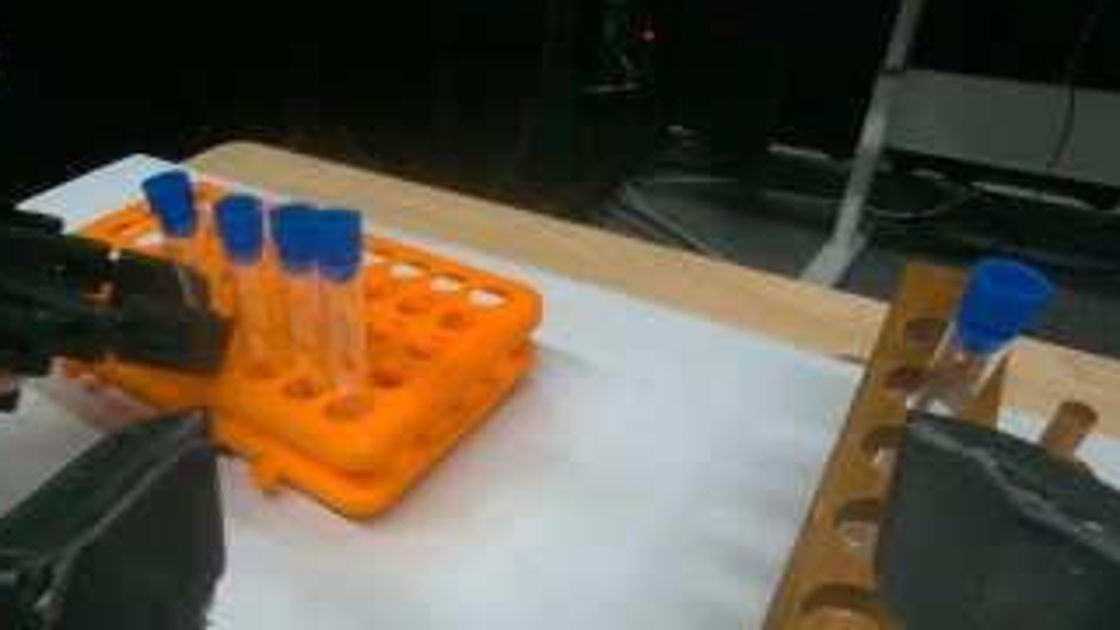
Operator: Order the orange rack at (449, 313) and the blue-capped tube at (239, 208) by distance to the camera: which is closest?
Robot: The blue-capped tube
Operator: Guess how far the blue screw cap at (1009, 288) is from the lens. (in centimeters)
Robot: 17.7 centimeters
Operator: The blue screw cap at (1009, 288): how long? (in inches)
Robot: 0.9 inches
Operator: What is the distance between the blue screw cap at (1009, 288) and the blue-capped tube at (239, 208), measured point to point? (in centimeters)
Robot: 21.6 centimeters
